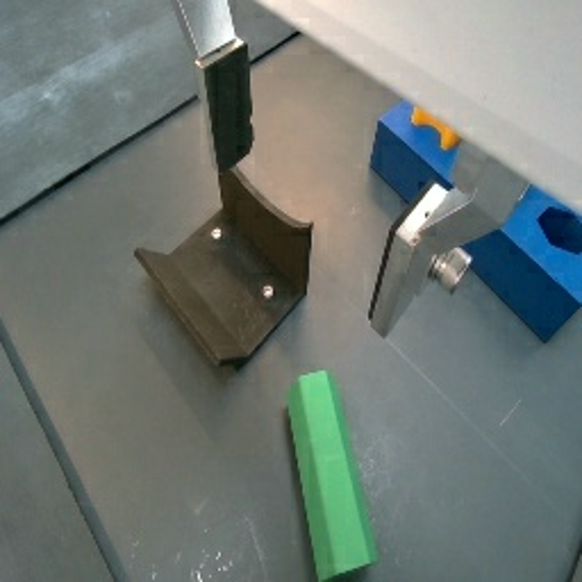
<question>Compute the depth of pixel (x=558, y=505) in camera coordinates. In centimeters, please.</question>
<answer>Its depth is about 26.4 centimeters.</answer>
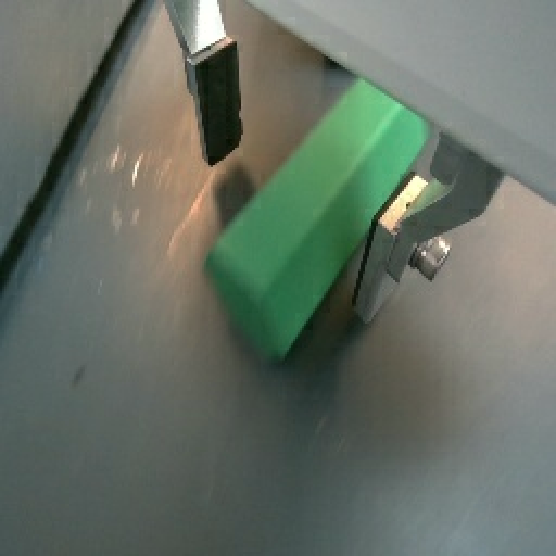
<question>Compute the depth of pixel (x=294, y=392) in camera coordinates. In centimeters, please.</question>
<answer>Its depth is about 12.6 centimeters.</answer>
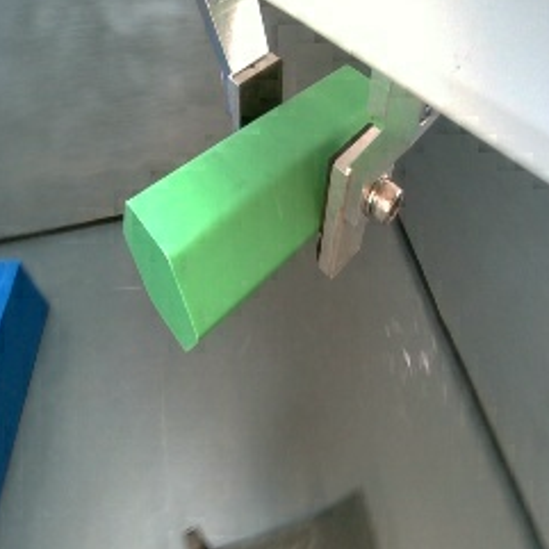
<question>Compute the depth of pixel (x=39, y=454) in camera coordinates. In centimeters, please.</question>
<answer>Its depth is about 26.7 centimeters.</answer>
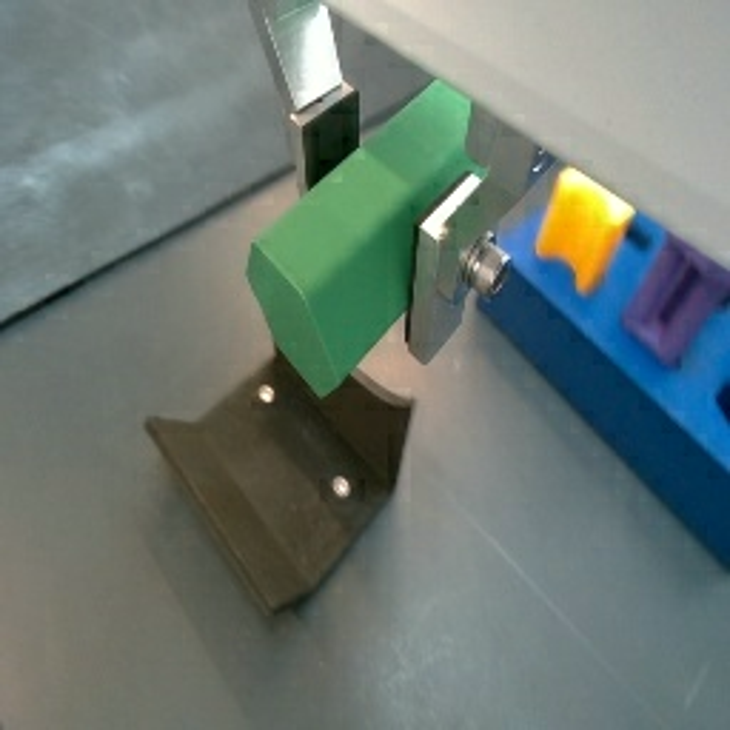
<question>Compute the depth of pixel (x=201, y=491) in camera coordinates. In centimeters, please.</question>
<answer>Its depth is about 24.8 centimeters.</answer>
